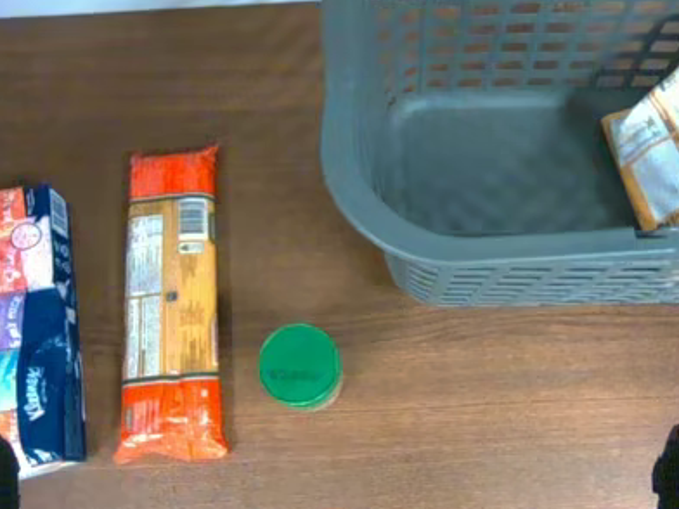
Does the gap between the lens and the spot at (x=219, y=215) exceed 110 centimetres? No
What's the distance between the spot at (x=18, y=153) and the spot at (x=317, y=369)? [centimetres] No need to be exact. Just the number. 43
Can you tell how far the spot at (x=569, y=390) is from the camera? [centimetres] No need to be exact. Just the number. 51
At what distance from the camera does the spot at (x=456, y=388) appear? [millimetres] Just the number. 518
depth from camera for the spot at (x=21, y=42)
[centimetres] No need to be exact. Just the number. 69
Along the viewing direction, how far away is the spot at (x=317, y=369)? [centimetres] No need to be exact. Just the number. 45
